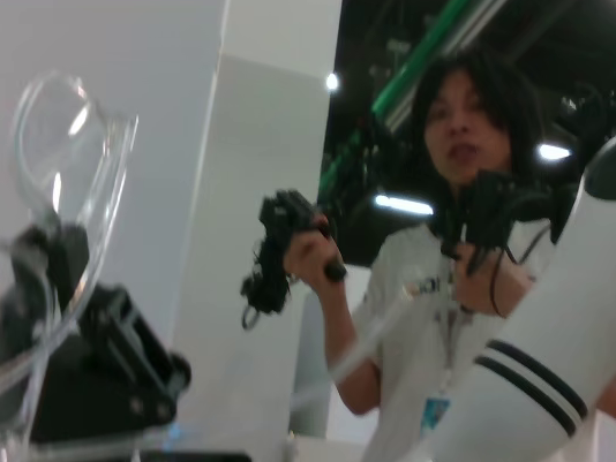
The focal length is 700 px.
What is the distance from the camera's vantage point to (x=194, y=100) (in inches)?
32.84

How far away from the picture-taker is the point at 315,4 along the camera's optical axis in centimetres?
207.3

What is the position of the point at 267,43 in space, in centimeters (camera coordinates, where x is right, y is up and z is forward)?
(-11.6, 53.5, 200.3)

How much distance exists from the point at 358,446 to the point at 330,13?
123.0cm

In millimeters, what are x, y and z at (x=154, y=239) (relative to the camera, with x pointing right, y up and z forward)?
(-172, -9, 790)

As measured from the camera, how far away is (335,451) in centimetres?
177.3

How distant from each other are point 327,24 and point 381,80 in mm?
3375

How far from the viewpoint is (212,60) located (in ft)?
2.79

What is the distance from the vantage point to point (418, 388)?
100.6cm

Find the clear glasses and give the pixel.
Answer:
[57,197]

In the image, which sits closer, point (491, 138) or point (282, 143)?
point (491, 138)

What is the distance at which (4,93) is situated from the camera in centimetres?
77.3

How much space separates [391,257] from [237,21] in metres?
1.11

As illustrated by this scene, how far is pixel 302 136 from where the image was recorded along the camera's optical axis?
6.485ft

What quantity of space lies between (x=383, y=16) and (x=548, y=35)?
43.80 inches

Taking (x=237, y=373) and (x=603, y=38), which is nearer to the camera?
(x=237, y=373)

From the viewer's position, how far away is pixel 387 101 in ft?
15.69

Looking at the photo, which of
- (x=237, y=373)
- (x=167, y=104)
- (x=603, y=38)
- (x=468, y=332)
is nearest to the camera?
(x=167, y=104)
